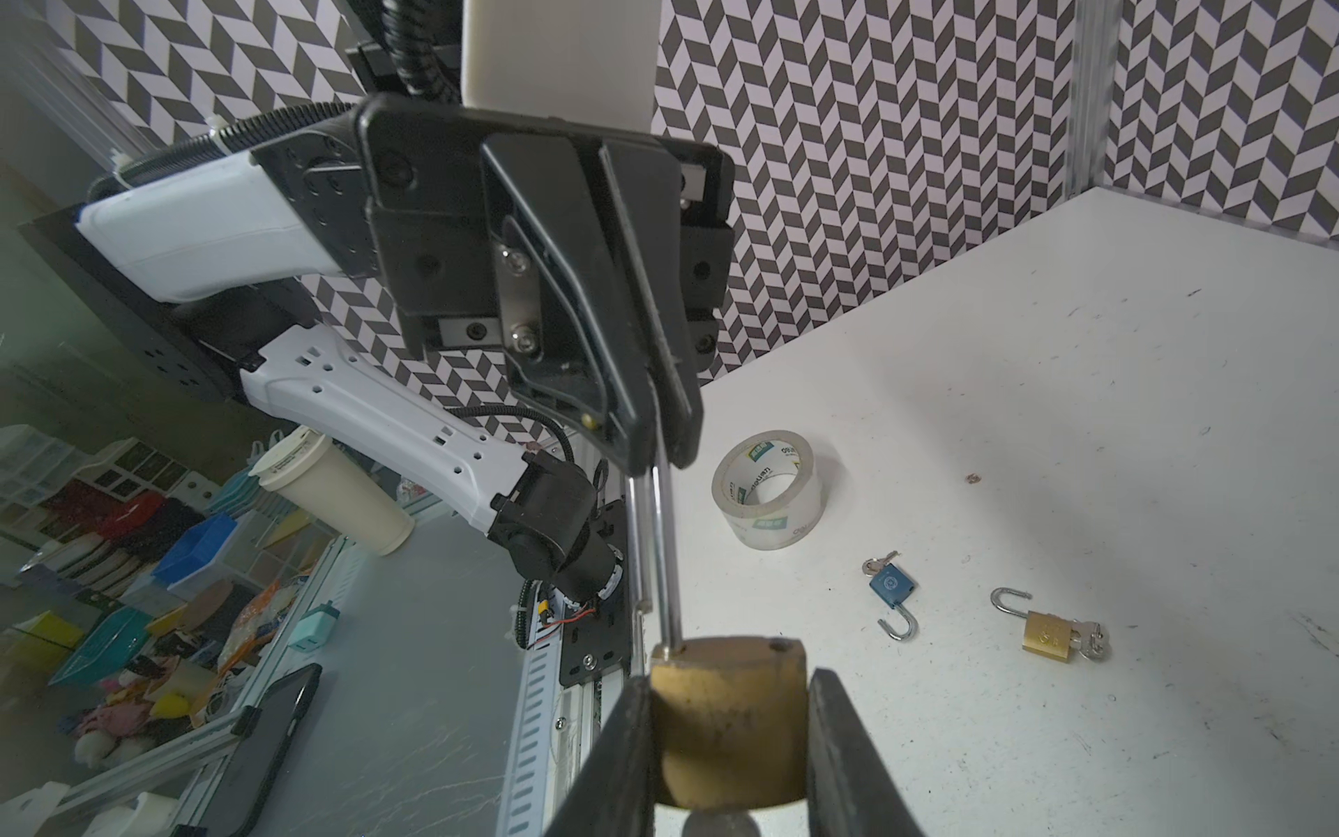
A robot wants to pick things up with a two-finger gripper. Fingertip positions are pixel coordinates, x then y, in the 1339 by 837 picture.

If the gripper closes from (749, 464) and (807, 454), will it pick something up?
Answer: No

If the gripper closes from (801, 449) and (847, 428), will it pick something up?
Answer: No

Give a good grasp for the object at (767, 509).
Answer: [[704, 504], [762, 495]]

